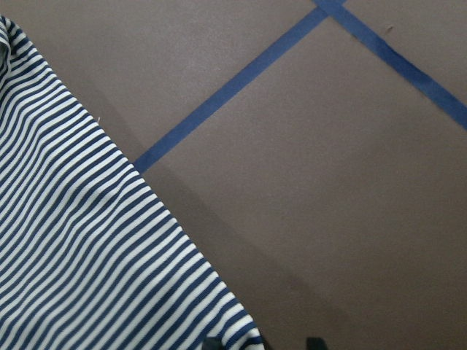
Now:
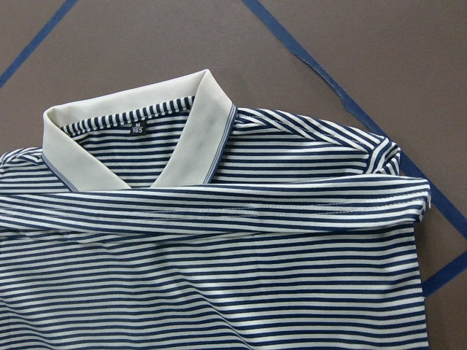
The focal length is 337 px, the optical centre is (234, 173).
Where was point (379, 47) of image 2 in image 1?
out of view
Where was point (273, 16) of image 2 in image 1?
out of view
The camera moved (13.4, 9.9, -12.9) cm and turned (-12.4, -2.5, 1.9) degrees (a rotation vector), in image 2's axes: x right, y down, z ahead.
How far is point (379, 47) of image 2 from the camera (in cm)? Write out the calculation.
Match in image 1: out of view, so can't triangulate
Depth by eye ≈ 26.1 cm
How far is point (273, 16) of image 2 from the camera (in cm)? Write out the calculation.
Match in image 1: out of view, so can't triangulate
Depth by eye ≈ 28.1 cm
